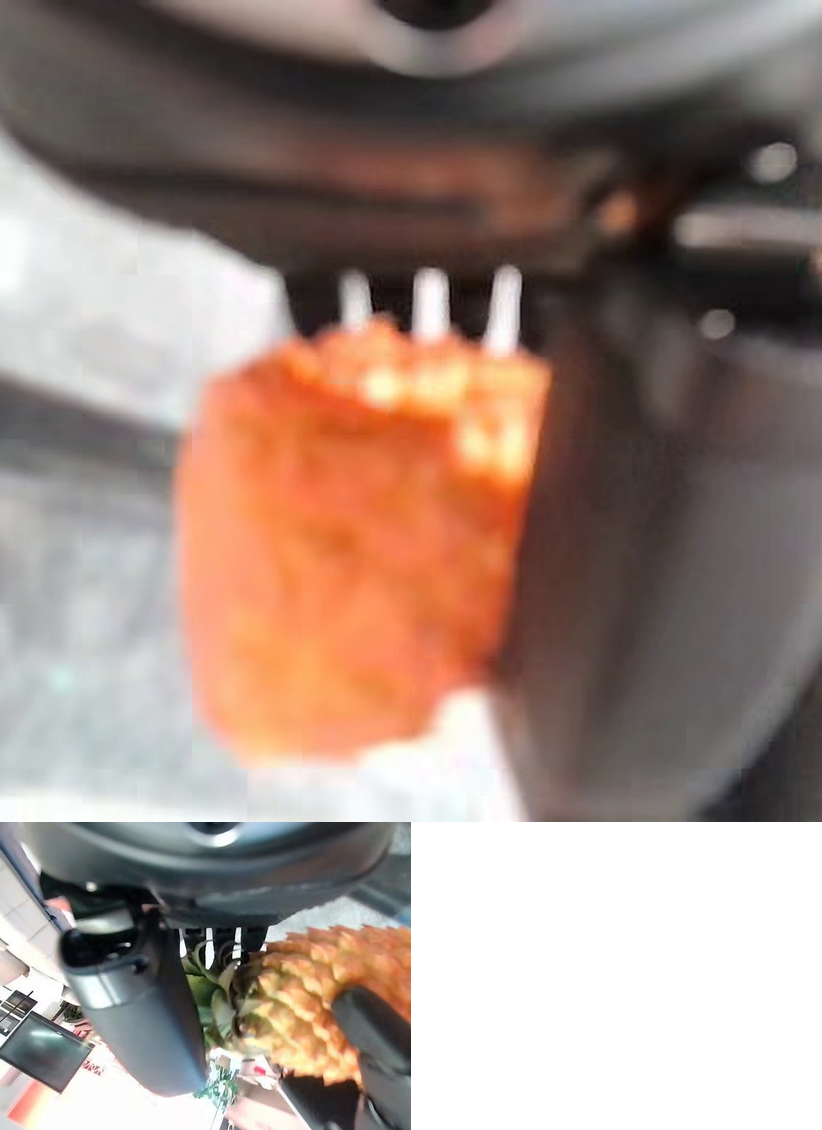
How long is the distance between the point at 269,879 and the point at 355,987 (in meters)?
0.09

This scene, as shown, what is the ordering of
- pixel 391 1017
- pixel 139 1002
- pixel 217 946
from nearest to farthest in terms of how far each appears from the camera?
pixel 139 1002
pixel 391 1017
pixel 217 946

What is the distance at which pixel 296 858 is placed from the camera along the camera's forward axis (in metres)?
0.04

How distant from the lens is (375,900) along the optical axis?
237mm

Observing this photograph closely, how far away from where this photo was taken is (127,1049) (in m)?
0.07

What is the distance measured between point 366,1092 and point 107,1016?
5.37 inches

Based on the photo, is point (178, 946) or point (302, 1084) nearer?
point (178, 946)

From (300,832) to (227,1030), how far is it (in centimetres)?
9.2

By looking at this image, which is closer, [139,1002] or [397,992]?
[139,1002]

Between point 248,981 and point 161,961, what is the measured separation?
0.07 m

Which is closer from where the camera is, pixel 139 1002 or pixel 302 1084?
pixel 139 1002

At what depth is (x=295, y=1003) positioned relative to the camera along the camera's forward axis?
0.11 metres

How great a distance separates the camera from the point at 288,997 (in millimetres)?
107

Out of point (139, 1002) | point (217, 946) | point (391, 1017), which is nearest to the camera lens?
point (139, 1002)

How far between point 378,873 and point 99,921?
301 millimetres

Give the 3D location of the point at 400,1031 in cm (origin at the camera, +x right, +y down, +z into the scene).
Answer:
(8.6, 2.2, 8.2)

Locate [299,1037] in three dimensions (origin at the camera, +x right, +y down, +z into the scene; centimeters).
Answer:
(5.3, 3.1, 10.5)

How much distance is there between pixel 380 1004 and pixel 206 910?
3.68 inches

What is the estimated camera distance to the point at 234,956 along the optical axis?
12.9 centimetres

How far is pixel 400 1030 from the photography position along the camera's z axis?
0.08 meters

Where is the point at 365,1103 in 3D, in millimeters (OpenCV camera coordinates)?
(92, 70, 107)

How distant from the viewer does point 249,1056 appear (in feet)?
0.37

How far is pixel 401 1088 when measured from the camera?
81 millimetres
